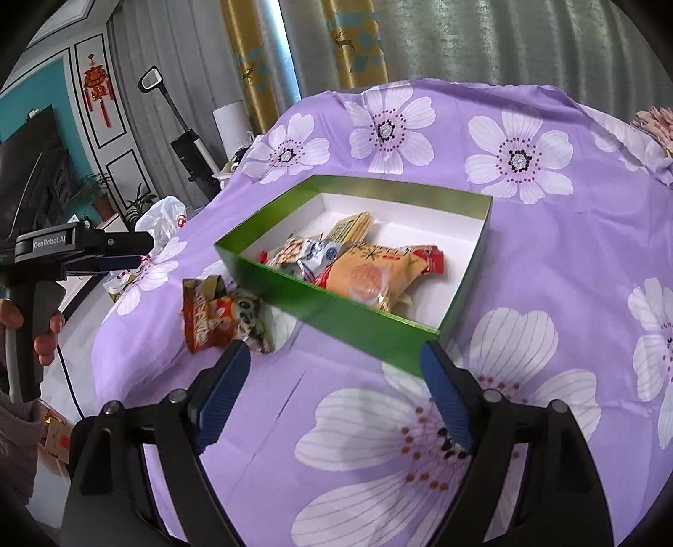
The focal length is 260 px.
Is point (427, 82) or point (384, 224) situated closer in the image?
point (384, 224)

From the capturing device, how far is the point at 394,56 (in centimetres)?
69.4

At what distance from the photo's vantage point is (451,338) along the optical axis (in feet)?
0.682

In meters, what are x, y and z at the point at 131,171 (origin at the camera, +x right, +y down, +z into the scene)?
(-1.874, -0.940, 1.642)

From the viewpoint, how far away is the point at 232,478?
0.467ft

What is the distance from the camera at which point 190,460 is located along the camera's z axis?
0.044m

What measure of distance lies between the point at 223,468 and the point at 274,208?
0.315 meters

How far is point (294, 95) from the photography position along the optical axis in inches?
36.32

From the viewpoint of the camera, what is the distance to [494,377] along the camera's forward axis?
16.9cm

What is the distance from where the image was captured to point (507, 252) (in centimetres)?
26.8

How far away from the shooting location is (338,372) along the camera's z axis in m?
0.210

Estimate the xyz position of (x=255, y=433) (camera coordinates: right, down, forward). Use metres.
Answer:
(-0.068, 0.129, 0.175)

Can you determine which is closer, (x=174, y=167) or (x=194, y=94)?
(x=194, y=94)

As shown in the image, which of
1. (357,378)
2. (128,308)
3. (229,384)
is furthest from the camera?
(128,308)

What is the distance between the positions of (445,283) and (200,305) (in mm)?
253

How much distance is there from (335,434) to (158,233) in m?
0.864

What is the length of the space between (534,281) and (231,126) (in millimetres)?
1258

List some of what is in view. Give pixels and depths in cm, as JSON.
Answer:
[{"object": "flat yellow-green packet", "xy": [353, 225], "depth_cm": 32.2}, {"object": "white plastic bag", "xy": [164, 219], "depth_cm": 72.9}, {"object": "blue-and-white peanut packet", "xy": [309, 254], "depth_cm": 24.1}, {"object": "orange-yellow packet", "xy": [370, 278], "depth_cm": 20.6}]
